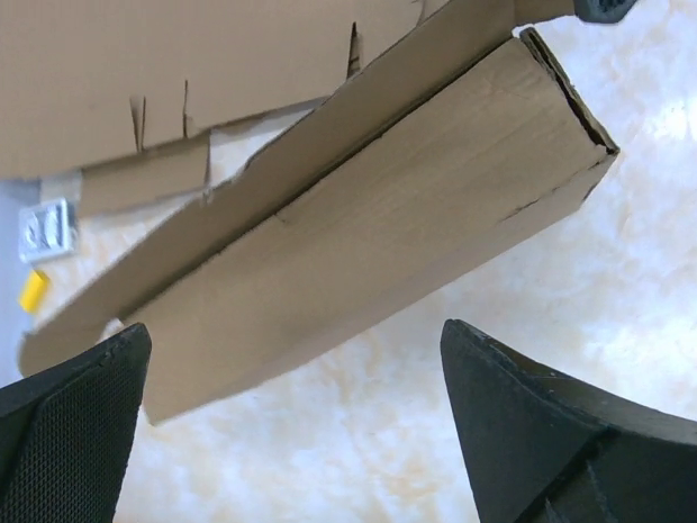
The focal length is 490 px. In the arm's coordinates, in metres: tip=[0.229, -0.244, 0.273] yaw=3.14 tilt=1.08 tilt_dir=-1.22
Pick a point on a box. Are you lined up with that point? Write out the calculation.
Box: at (453, 151)
Where the gripper would land if it went straight down: (480, 326)
Offset right in the image ≈ 0.031 m, ignoring height (the point only appears left of the landing spot because of the viewpoint)
Offset up in the image ≈ 0.074 m
Image right, in the arm's axes = (cos(yaw), sin(yaw)) = (cos(3.14), sin(3.14)) = (-1.000, 0.002)
Image up, in the arm's axes = (-sin(yaw), cos(yaw)) = (-0.002, -1.000)
Move = offset right × image right + offset up × image up = 0.031 × (-1.000, 0.002) + 0.074 × (-0.002, -1.000) = (-0.031, -0.074) m
Target = tip + move = (0.229, -0.244) + (-0.031, -0.074) = (0.198, -0.318) m
Length of the move = √((-0.031)² + (-0.074)²) = 0.080 m
Lined up (within 0.02 m)? 0.080 ≥ 0.02, so no
